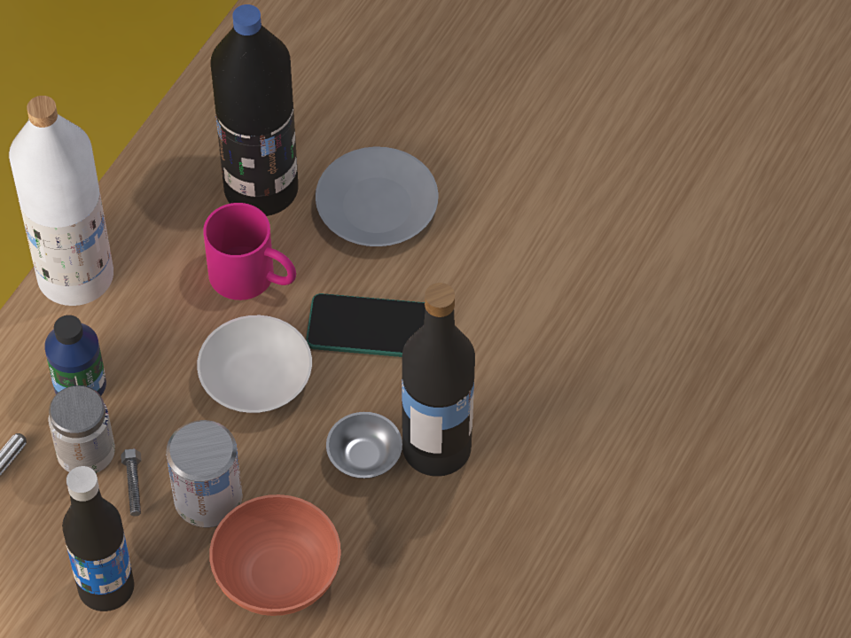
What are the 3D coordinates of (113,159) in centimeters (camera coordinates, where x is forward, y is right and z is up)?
(396.1, -50.4, 25.7)

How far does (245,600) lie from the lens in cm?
257.7

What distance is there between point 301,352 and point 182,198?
0.27 metres

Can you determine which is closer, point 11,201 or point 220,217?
point 220,217

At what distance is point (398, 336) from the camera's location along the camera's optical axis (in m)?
2.77

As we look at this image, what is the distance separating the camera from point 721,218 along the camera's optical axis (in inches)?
112.89

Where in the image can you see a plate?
(377,196)

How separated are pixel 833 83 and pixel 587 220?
36.8 cm

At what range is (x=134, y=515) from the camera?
264.1 cm

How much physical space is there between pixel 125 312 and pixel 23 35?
1.43 meters

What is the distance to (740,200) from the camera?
113.44 inches

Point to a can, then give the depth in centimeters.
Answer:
(204, 472), 255.2 centimeters

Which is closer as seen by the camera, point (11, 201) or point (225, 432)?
point (225, 432)

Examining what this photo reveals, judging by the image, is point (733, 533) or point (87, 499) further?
point (733, 533)

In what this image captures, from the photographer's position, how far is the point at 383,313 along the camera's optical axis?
9.130 ft

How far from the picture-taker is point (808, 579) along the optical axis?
2612mm

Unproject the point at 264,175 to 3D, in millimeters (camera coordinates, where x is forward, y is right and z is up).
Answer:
(2799, -183, 163)

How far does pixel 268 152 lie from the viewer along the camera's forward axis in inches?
108.85

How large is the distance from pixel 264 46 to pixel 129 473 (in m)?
0.48
